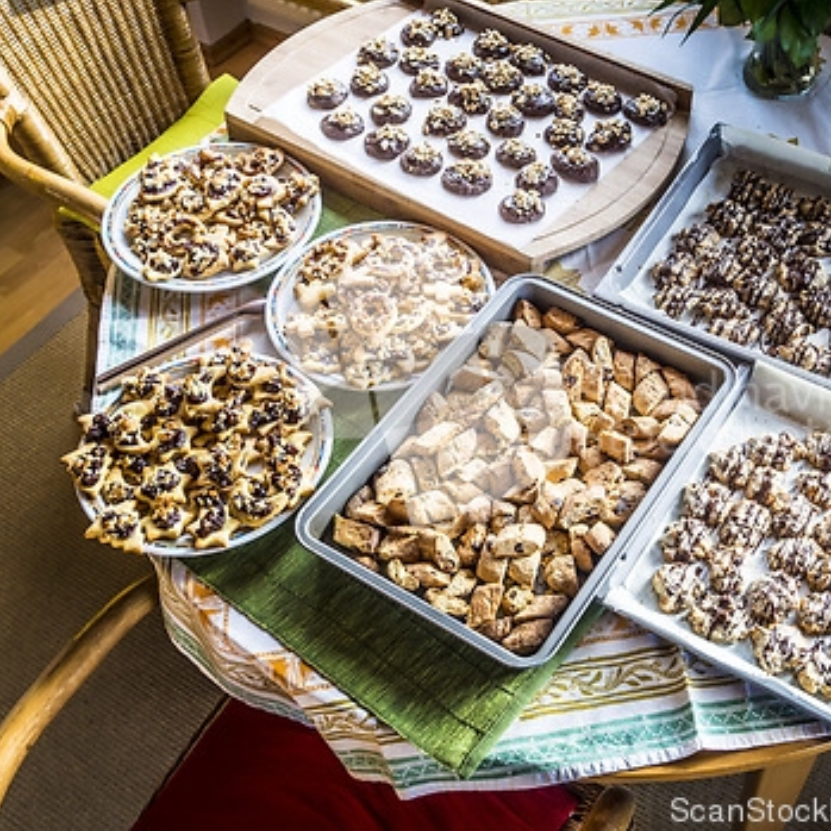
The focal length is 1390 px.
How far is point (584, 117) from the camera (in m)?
1.626
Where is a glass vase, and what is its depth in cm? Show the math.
Position in the image: (779, 72)
Endpoints: (744, 65), (815, 79)
Span in pixels = sqrt((815 - 744)^2 + (79 - 65)^2) = 72 px
Real span: about 8.8 cm
Depth = focal length * real span / span in pixels = 1390 * 8.8 / 72 = 169.9 cm
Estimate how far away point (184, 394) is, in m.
1.330
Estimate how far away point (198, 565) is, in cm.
126.5
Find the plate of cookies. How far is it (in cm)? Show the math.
Position in the image: (201, 453)
Endpoints: (79, 496), (327, 410)
Span in pixels = sqrt((327 - 79)^2 + (496 - 410)^2) = 262 px
Real span: about 24.5 cm
Depth = focal length * real span / span in pixels = 1390 * 24.5 / 262 = 130.0 cm
